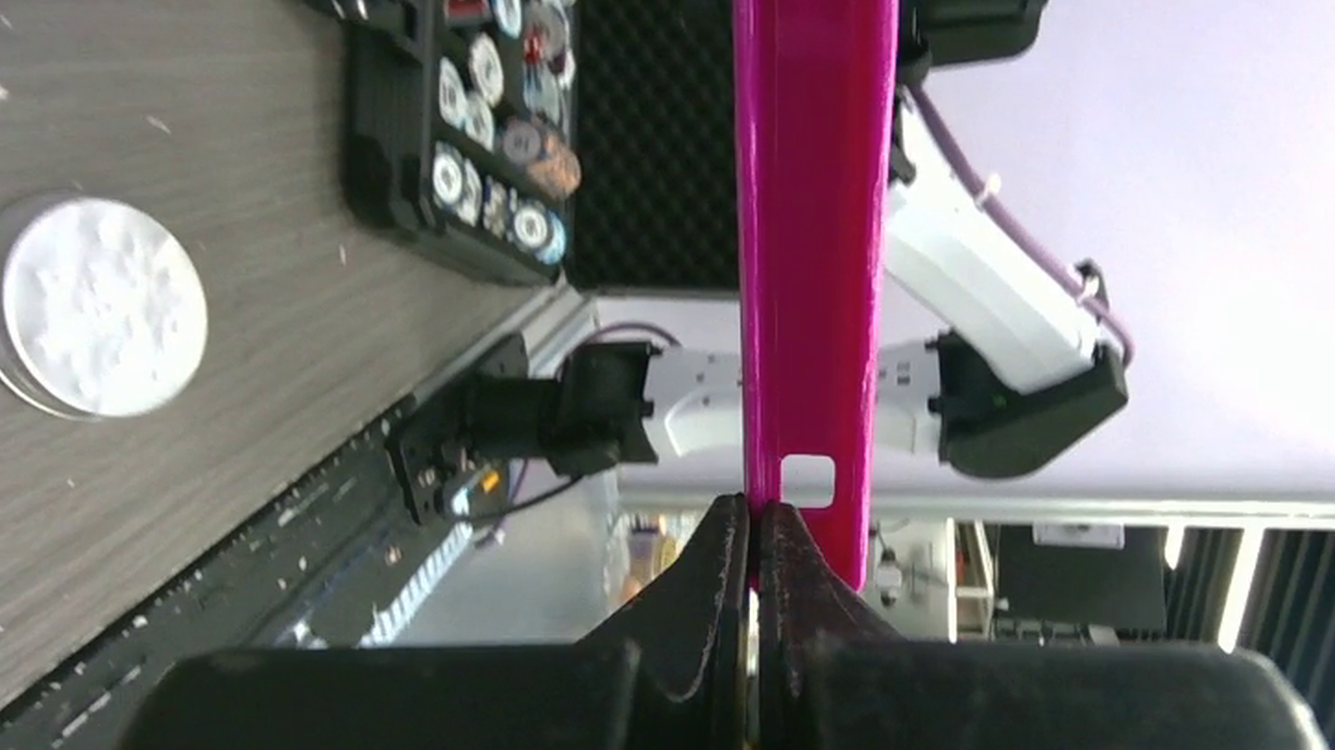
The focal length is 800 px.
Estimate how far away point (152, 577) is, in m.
0.33
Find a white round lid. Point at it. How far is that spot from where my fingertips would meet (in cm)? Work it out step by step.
Where the fingertips would meet: pixel (748, 500), depth ≈ 14.9 cm
White round lid: pixel (102, 287), depth ≈ 29.4 cm
Forward = object depth - fingertip depth = 29.4 - 14.9 = 14.5 cm
Right of the fingertips ≈ -24.3 cm
Down from the fingertips ≈ -6.2 cm
Total distance = √(forward² + right² + down²) = √(14.5² + (-24.3)² + (-6.2)²) = 29.0 cm
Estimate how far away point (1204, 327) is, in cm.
83.5
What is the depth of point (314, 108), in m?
0.43
